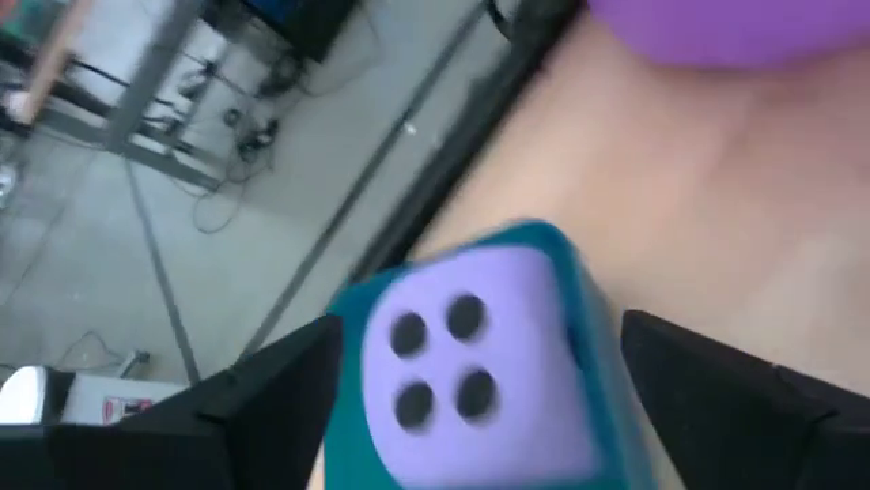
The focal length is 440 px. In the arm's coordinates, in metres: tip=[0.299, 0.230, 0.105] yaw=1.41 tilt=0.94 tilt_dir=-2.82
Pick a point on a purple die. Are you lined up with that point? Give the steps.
Purple die: at (476, 368)
Going straight down, the gripper lands at: (521, 347)
Error right in the image ≈ -0.015 m
Error up in the image ≈ -0.005 m
Image right, in the arm's axes = (cos(yaw), sin(yaw)) = (cos(1.41), sin(1.41)) = (0.160, 0.987)
Image up, in the arm's axes = (-sin(yaw), cos(yaw)) = (-0.987, 0.160)
Move = error right × image right + error up × image up = -0.015 × (0.160, 0.987) + (-0.005) × (-0.987, 0.160) = (0.003, -0.016) m
New position = tip + move = (0.299, 0.230) + (0.003, -0.016) = (0.302, 0.214) m
Distance to move = √(0.003² + (-0.016)²) = 0.016 m
Lined up (within 0.02 m)? 0.016 < 0.02, so yes
